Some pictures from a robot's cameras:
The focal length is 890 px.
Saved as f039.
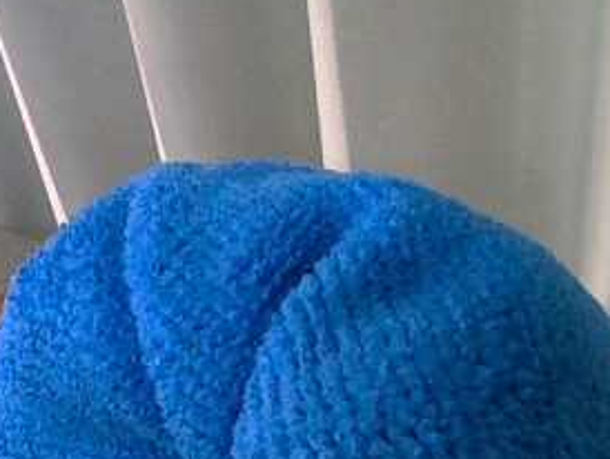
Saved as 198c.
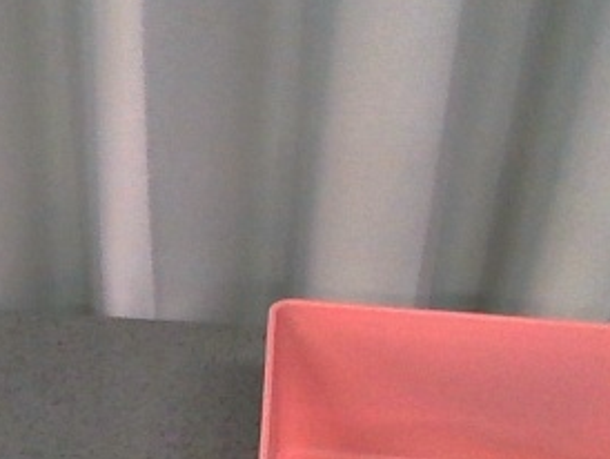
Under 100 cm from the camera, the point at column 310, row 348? Yes
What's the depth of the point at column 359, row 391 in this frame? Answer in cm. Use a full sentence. The camera is separated from the point at column 359, row 391 by 53.6 cm.
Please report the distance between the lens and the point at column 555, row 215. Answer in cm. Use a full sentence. Measured from the camera, the point at column 555, row 215 is 65.7 cm away.
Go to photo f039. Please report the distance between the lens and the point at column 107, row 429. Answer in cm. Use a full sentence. The depth of the point at column 107, row 429 is 9.7 cm.
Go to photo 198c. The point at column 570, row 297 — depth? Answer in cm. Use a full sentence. Relative to the camera, the point at column 570, row 297 sits at a depth of 68.0 cm.
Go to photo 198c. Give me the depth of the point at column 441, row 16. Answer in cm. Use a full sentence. The point at column 441, row 16 lies at roughly 57.7 cm from the camera.
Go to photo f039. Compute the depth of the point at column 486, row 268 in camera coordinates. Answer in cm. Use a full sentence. The range from the camera to the point at column 486, row 268 is 8.4 cm.
